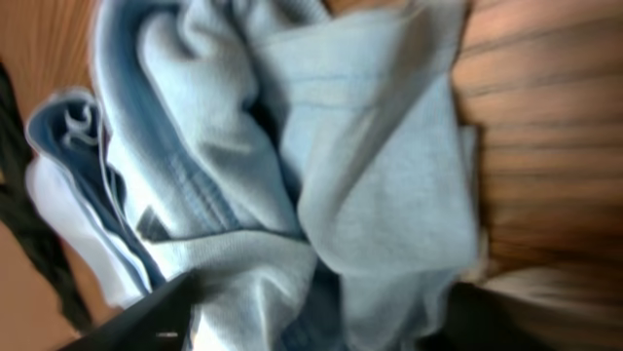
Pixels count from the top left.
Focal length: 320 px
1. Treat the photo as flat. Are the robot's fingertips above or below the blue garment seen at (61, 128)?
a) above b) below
b
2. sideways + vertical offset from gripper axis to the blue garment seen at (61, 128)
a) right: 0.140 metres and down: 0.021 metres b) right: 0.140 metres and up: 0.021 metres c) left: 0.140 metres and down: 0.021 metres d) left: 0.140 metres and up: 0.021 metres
d
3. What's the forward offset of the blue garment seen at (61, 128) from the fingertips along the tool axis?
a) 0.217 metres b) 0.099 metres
b
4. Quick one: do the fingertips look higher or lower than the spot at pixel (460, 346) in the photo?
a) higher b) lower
a
